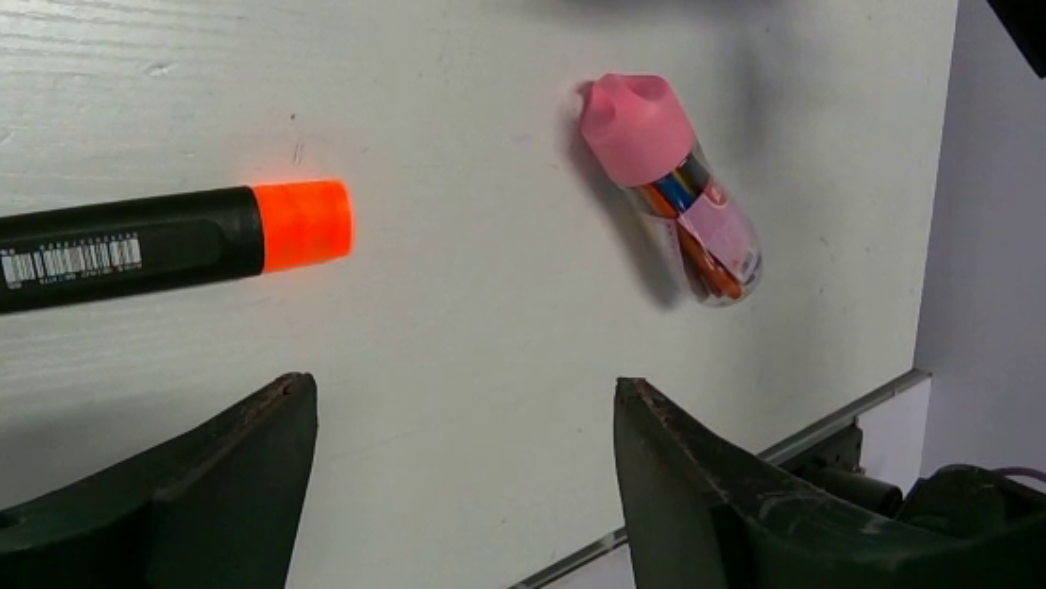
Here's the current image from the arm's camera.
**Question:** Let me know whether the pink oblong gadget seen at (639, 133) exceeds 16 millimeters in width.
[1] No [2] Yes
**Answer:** [2] Yes

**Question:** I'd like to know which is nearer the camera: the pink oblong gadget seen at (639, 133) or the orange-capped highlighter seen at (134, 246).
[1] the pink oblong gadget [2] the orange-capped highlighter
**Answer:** [2] the orange-capped highlighter

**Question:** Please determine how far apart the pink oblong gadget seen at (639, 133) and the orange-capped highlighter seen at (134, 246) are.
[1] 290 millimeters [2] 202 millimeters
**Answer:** [2] 202 millimeters

